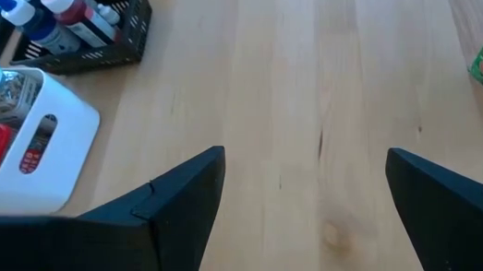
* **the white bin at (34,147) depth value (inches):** 11.0
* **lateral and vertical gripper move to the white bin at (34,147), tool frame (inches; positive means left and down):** [+9.5, +3.0]
